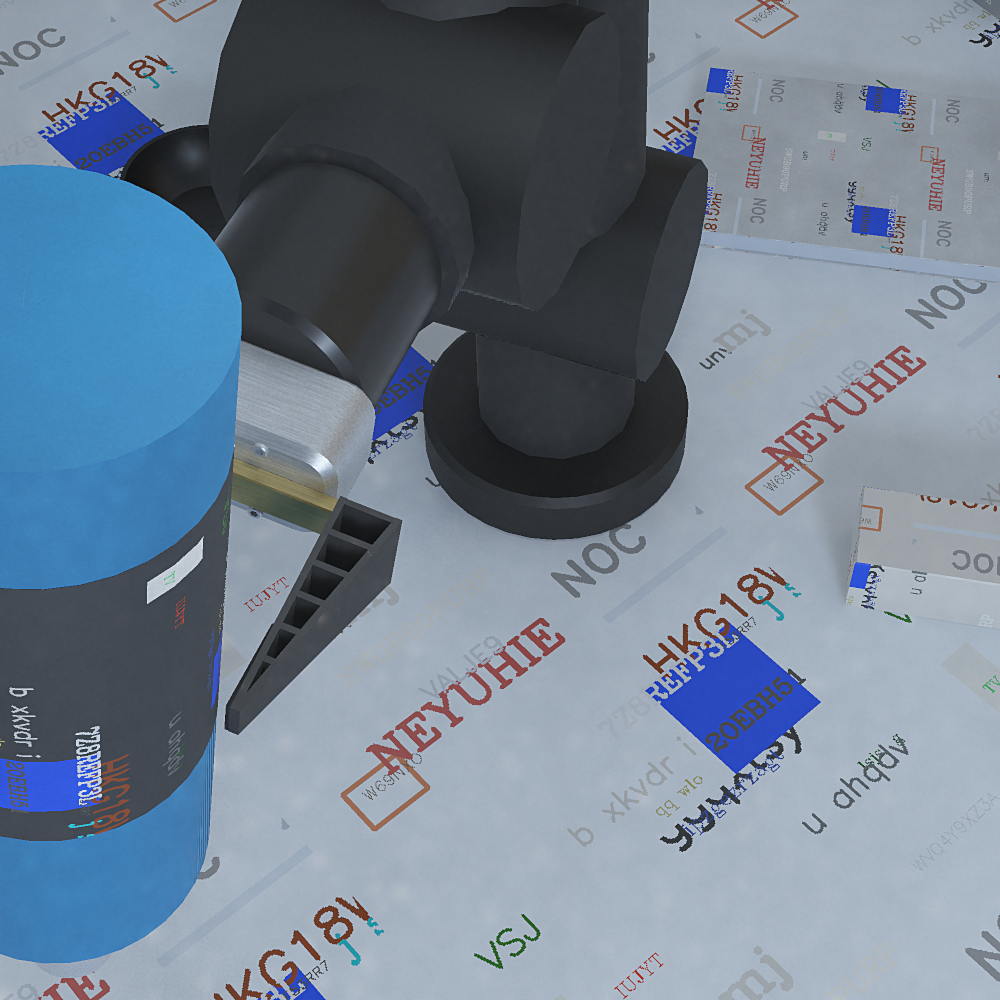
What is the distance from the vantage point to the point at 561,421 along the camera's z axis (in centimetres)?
93.0

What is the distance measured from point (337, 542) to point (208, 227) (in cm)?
60.8

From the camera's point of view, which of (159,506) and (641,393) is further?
(641,393)

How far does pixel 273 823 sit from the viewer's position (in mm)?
869

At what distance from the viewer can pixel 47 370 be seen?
14.74 inches

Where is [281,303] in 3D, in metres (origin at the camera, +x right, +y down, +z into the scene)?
(-0.067, -0.060, 0.559)

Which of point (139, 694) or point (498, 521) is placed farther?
point (498, 521)

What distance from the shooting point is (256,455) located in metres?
0.551

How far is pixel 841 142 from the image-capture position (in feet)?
3.694

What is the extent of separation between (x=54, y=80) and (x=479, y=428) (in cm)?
43.1

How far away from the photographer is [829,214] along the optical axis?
3.572ft

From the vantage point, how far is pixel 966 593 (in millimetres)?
909

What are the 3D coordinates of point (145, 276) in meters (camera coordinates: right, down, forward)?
(-0.076, -0.048, 0.394)

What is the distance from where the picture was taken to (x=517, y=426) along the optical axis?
3.092ft

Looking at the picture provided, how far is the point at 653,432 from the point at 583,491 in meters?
0.054

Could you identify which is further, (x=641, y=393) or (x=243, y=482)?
(x=641, y=393)

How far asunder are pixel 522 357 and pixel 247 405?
0.357m
